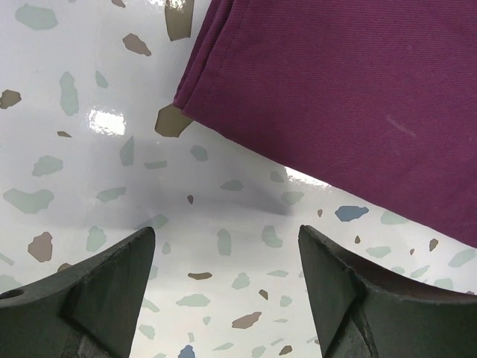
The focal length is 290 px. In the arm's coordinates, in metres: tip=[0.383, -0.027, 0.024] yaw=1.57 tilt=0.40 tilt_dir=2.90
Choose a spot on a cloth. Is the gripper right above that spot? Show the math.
Cloth: at (353, 93)
Spot straight below the gripper: (226, 217)
Offset right in the picture: about 0.060 m
Offset up in the picture: about 0.065 m
Picture right, in the arm's axes = (cos(yaw), sin(yaw)) = (cos(1.57), sin(1.57)) = (0.001, 1.000)
Picture up, in the arm's axes = (-sin(yaw), cos(yaw)) = (-1.000, 0.001)
Move = offset right * picture right + offset up * picture up = 0.060 * (0.001, 1.000) + 0.065 * (-1.000, 0.001) = (-0.065, 0.060) m
Target = tip + move = (0.383, -0.027) + (-0.065, 0.060) = (0.318, 0.033) m
Length of the move = sqrt((-0.065)^2 + 0.060^2) = 0.088 m
Lined up (within 0.02 m)? 0.088 >= 0.02, so no
